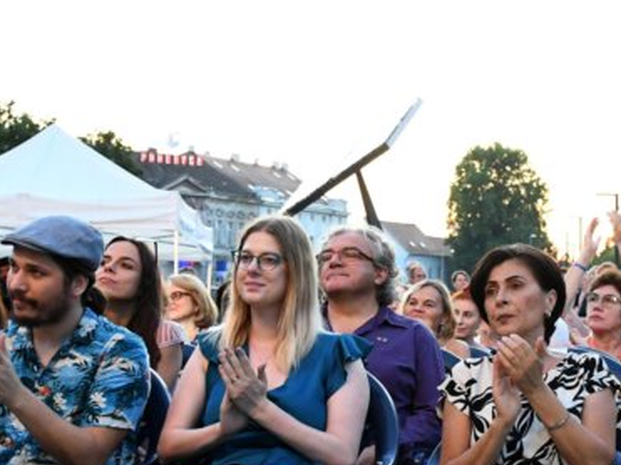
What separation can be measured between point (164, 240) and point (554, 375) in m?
10.8

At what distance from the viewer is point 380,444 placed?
4828 millimetres

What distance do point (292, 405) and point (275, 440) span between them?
118 millimetres

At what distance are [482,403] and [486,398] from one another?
18 millimetres

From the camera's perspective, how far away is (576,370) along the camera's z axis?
4293 mm

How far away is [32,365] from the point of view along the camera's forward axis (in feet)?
15.3

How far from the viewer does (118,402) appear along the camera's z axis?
456 cm

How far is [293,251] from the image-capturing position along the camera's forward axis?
477 centimetres

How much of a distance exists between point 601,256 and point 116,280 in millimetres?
4014

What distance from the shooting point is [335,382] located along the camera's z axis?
4588 mm

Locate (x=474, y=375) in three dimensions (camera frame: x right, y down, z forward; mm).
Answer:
(481, 419, 4364)

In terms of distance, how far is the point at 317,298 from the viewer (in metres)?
4.74

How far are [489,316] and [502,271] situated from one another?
0.14 m

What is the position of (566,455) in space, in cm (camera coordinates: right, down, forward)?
(71, 62, 410)

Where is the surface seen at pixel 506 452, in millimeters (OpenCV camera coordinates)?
(569, 640, 4307)

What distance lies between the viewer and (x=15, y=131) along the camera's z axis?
172 feet

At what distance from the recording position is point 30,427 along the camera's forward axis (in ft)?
14.1
